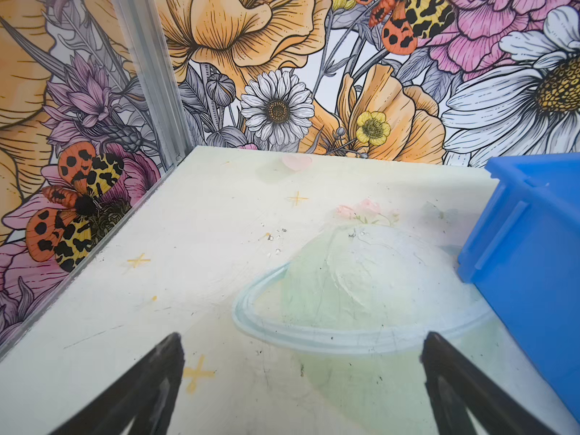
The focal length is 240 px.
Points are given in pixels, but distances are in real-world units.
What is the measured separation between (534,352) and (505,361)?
0.070ft

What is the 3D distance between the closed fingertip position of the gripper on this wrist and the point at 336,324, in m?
0.129

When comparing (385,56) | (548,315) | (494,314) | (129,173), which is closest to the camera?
(548,315)

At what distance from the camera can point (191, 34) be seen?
1.234 ft

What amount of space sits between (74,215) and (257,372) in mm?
289

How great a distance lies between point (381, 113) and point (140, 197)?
1.386 feet

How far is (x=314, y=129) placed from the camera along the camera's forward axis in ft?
1.418

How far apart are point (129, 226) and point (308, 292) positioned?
229mm

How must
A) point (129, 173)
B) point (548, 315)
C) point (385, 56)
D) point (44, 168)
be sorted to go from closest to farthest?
point (548, 315)
point (44, 168)
point (385, 56)
point (129, 173)

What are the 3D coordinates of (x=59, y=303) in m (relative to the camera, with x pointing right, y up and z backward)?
(-0.207, -0.072, -0.236)

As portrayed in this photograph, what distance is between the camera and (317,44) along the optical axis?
0.353 metres

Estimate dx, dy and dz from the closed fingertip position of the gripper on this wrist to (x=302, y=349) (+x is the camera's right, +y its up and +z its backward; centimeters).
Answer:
(0.5, -5.1, -10.5)

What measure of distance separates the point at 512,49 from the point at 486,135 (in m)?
0.116

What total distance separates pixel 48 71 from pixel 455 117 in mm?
534

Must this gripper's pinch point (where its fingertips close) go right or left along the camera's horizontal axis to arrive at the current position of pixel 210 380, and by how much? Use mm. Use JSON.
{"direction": "left", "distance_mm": 63}

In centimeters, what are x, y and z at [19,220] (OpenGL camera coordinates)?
(-26.7, -0.2, -25.9)

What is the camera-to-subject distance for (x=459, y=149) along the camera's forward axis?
0.406 meters

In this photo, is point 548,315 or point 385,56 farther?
point 385,56

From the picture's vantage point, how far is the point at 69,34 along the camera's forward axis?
0.282 metres

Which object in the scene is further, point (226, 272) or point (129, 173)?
point (129, 173)

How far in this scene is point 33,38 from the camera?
251mm

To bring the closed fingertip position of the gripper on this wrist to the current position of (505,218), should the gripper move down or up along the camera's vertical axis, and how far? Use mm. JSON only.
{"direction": "up", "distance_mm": 47}

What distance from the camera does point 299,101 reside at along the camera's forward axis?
40.8 cm

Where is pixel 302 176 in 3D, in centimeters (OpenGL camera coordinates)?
(2.1, 6.0, -38.0)

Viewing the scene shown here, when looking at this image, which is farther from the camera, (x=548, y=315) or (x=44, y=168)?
(x=44, y=168)

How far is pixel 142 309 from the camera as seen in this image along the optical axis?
0.755 feet

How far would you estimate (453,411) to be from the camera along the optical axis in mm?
80
